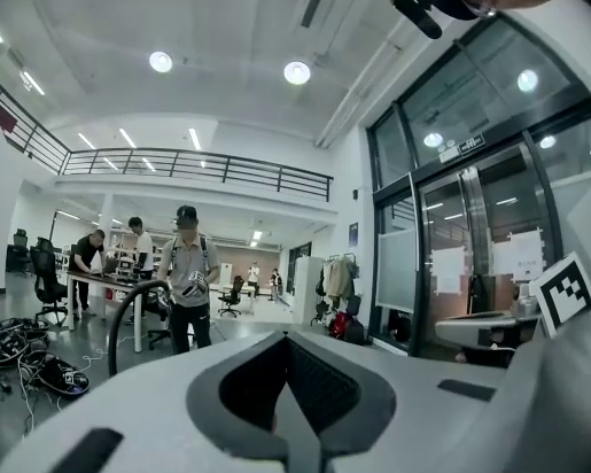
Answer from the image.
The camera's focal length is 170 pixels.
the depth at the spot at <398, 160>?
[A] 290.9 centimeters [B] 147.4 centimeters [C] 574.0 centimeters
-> [A]
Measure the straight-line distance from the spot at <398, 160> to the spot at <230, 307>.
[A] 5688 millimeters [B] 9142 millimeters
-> [A]
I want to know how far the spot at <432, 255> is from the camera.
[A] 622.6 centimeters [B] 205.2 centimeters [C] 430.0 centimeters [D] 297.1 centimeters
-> [B]
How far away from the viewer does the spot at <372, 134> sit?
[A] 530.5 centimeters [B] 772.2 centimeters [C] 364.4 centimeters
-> [C]
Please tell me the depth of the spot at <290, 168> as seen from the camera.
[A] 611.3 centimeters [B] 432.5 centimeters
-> [B]
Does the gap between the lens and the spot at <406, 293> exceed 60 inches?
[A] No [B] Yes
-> [B]
